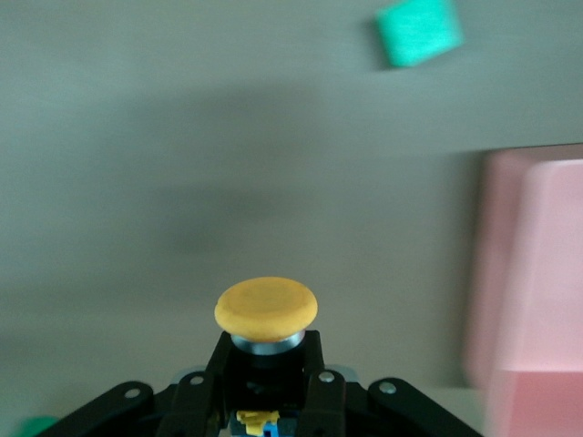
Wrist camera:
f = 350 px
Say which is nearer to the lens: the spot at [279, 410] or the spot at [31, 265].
spot at [279, 410]
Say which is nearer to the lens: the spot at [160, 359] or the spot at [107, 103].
spot at [107, 103]
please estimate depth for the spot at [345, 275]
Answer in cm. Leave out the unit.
44.1
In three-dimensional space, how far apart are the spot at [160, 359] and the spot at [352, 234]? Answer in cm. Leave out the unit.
34.2
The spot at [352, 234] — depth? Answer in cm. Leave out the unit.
41.9
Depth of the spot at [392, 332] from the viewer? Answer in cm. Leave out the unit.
46.6
